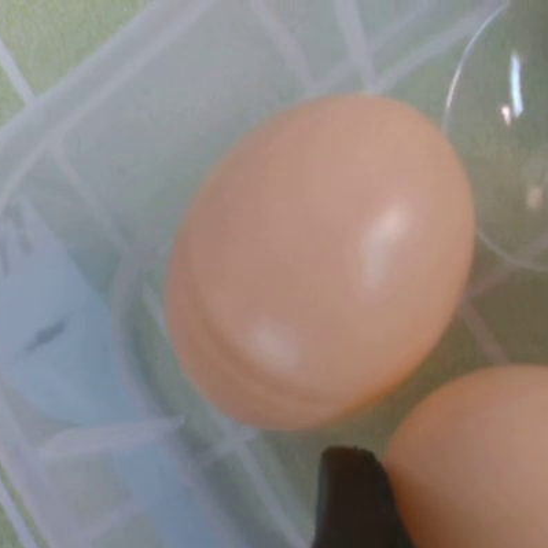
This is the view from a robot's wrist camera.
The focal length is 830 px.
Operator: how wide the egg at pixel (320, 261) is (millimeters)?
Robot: 54 mm
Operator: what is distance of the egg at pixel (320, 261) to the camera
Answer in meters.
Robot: 0.118 m
